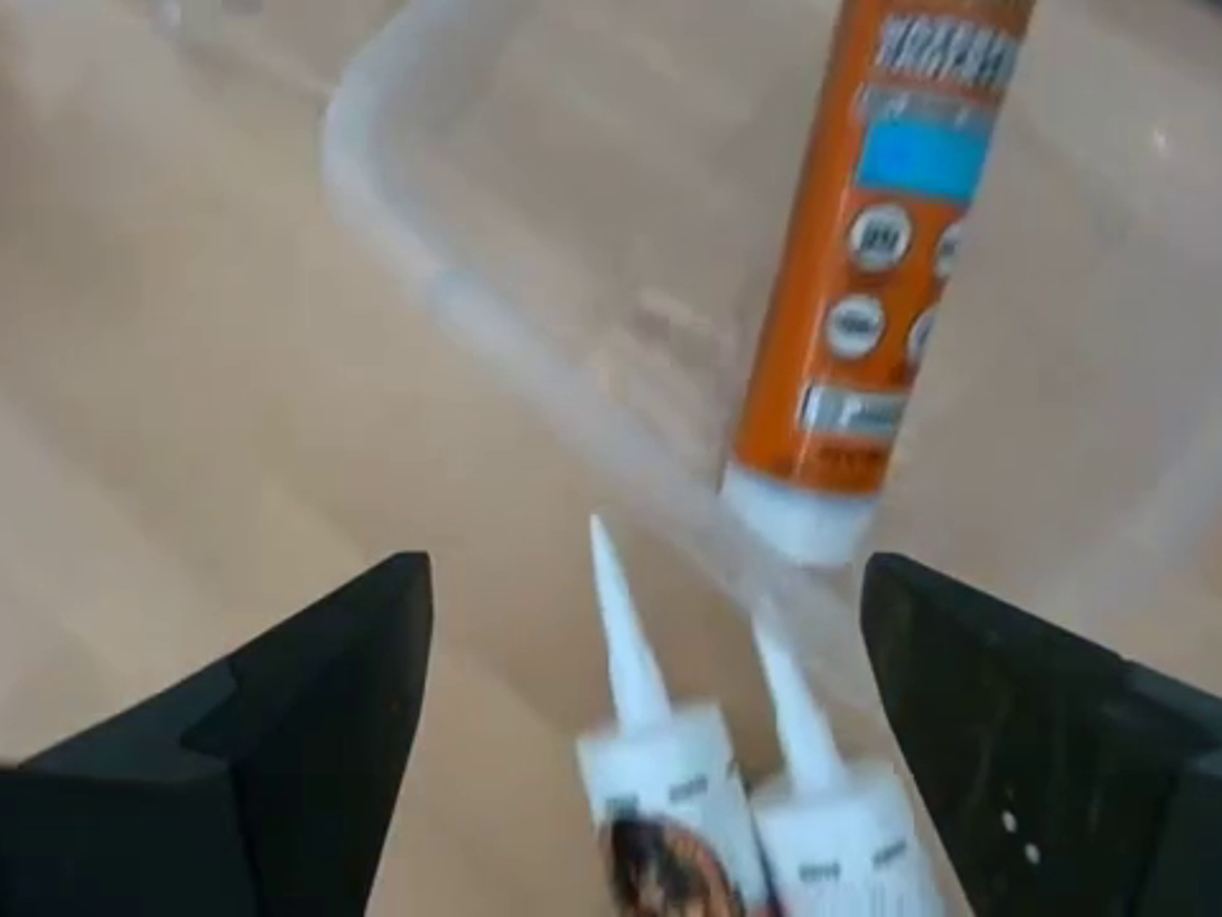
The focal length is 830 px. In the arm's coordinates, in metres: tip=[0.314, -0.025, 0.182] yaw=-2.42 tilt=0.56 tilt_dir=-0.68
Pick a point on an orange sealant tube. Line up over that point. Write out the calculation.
Orange sealant tube: pixel (925, 52)
Where the gripper would land: (671, 609)
Gap right in the picture ≈ 0.068 m
Gap up in the picture ≈ 0.138 m
Picture right, in the arm's axes = (cos(yaw), sin(yaw)) = (cos(-2.42), sin(-2.42)) = (-0.751, -0.661)
Picture up, in the arm's axes = (-sin(yaw), cos(yaw)) = (0.661, -0.751)
Move = gap right × picture right + gap up × picture up = 0.068 × (-0.751, -0.661) + 0.138 × (0.661, -0.751) = (0.040, -0.149) m
New position = tip + move = (0.314, -0.025) + (0.040, -0.149) = (0.354, -0.174) m
Distance to move = √(0.040² + (-0.149)²) = 0.154 m
Lined up already (within 0.02 m)? 0.154 ≥ 0.02, so no
